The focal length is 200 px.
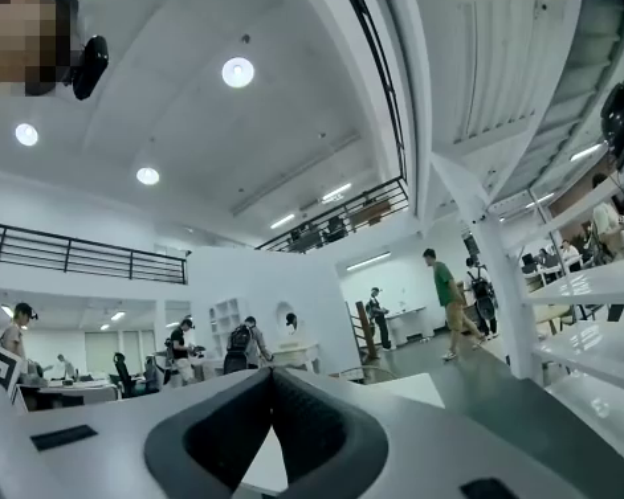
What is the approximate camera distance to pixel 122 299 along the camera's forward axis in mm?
3256

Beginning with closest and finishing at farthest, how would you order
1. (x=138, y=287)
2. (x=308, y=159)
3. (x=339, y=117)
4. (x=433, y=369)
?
1. (x=433, y=369)
2. (x=138, y=287)
3. (x=339, y=117)
4. (x=308, y=159)

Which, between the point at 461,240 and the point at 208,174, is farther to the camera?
the point at 208,174

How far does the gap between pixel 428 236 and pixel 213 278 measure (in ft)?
18.36

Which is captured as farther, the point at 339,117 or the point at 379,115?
the point at 339,117

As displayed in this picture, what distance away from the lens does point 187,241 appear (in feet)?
20.96

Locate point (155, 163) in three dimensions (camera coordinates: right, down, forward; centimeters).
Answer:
(-437.7, -265.9, 455.4)

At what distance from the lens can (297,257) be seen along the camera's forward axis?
363.1 cm

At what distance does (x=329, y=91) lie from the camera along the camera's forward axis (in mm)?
4638

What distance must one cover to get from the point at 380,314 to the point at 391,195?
2.90 m

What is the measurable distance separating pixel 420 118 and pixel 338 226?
3.84 metres

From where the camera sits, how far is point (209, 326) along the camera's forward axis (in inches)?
154.96

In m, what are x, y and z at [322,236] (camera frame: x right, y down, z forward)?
(0.296, -0.367, 5.573)

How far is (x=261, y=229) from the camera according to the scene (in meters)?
9.40

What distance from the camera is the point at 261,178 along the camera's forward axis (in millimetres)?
6861

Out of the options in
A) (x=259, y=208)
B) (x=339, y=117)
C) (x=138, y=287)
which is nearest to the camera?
(x=138, y=287)

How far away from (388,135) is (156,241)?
764.4 centimetres

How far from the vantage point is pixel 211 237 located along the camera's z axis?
279.44 inches

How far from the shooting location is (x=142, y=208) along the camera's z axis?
4.57 m

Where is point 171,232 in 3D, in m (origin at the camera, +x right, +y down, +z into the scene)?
(-4.736, -0.699, 5.812)

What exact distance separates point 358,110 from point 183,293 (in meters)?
7.23

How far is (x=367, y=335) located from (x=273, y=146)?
578.5cm

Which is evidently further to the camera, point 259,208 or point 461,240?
point 259,208
